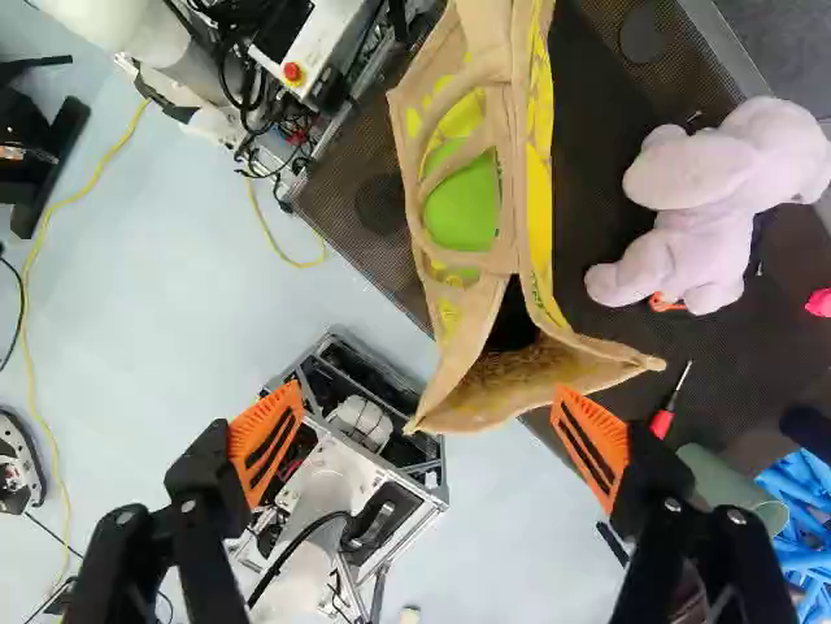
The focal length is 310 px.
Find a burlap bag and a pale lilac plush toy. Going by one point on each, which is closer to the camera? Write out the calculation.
Burlap bag: pixel (495, 109), depth: about 24.7 cm
Pale lilac plush toy: pixel (705, 181), depth: about 35.6 cm
Compare the depths: 24.7 < 35.6
Closer to the camera: burlap bag
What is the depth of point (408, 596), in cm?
162.9
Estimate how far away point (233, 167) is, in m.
1.084
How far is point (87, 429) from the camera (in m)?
1.378
